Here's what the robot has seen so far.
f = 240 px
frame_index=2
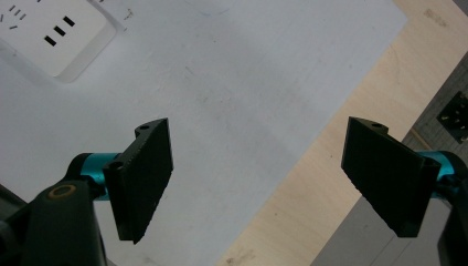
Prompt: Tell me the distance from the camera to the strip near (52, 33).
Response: I'd say 24.9 cm.

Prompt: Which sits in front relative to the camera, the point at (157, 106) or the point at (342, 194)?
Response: The nearer one is the point at (157, 106).

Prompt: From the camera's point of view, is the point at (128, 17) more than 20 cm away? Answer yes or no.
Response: Yes

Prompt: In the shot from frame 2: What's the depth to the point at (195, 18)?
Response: The point at (195, 18) sits about 29.9 cm away.

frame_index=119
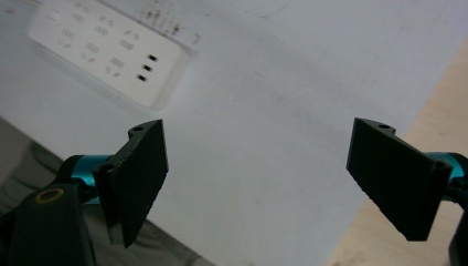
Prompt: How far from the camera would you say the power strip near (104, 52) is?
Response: 30.6 cm.

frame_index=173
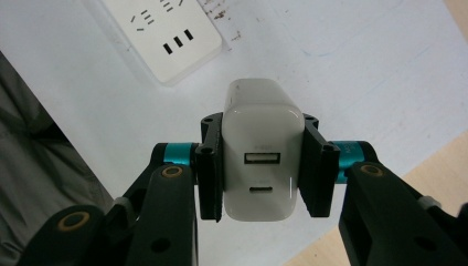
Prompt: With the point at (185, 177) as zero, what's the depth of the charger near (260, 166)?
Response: The charger near (260, 166) sits 2.7 cm further back.

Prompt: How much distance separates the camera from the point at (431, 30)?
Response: The point at (431, 30) sits about 32.2 cm away.

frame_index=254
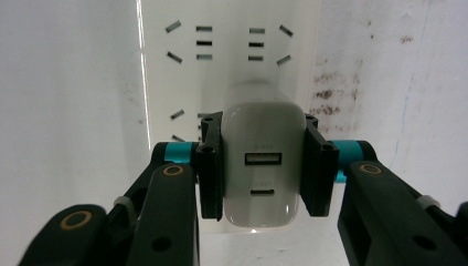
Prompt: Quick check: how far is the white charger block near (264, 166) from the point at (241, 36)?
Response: About 6.3 cm, straight-line.

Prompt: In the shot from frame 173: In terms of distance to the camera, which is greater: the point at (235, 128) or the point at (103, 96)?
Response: The point at (103, 96) is more distant.

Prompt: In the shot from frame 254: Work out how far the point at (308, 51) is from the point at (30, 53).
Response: roughly 15.3 cm

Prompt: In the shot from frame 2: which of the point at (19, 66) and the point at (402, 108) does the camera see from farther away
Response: The point at (402, 108) lies farther out.

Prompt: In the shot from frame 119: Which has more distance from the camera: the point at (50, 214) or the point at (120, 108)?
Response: the point at (120, 108)

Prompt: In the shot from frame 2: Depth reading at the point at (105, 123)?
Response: Close to 28.5 cm.

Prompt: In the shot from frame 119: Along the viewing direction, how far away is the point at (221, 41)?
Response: It's roughly 31.2 cm from the lens.

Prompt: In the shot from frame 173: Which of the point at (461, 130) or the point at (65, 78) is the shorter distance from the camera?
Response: The point at (65, 78), I think.

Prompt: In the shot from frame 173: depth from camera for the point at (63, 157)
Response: Roughly 37.1 cm from the viewpoint.

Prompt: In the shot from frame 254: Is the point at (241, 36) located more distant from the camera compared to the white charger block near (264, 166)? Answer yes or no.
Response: Yes

